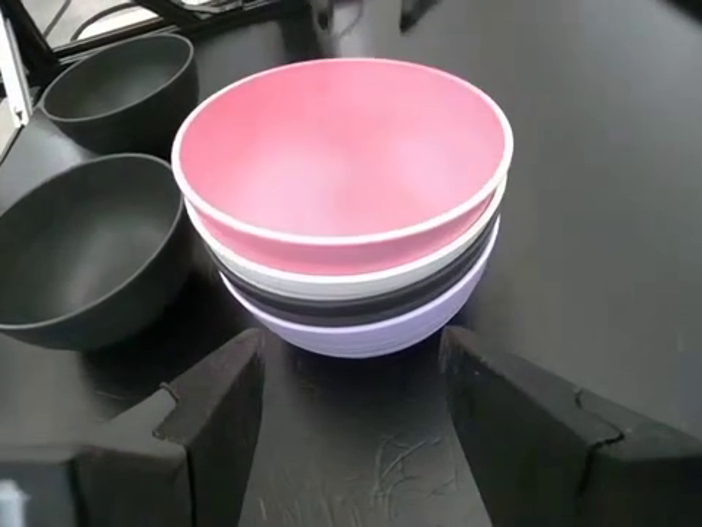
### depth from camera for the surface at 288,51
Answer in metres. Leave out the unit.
0.547

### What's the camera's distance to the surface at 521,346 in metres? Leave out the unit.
0.267

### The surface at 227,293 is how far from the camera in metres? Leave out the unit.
0.323

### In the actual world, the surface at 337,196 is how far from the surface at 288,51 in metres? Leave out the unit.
0.338

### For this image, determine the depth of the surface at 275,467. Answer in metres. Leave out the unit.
0.242

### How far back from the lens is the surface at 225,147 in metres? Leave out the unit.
0.245

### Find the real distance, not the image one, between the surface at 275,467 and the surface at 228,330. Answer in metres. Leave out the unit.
0.096

